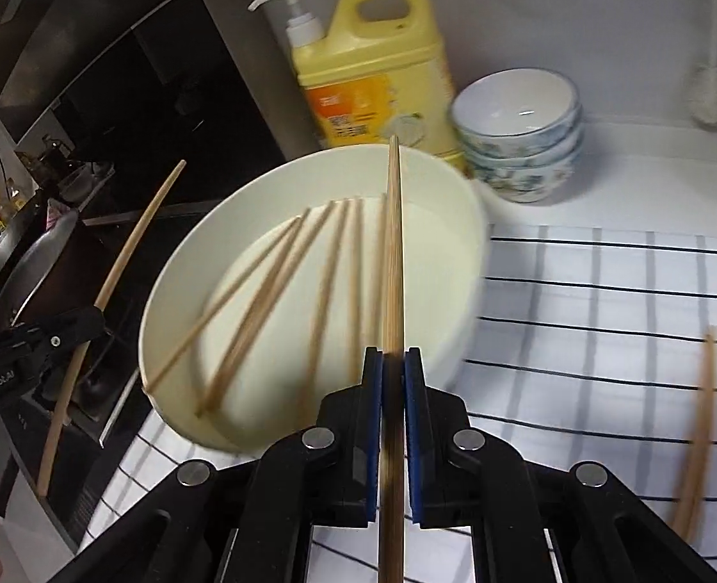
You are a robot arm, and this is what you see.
Quick one: depth of the surface at column 469, row 273?
It's roughly 291 mm from the lens.
camera to the surface at column 657, row 343 distance pls
Depth: 219 mm.
What depth would a depth sensor at the camera report for the surface at column 225, row 78?
Close to 370 mm.
Find the distance between the surface at column 579, row 129 and the camera.
The depth is 280 mm.
Tell me which of the surface at column 350, row 89 and the surface at column 584, row 393 is more distant from the lens.
The surface at column 350, row 89, by depth.
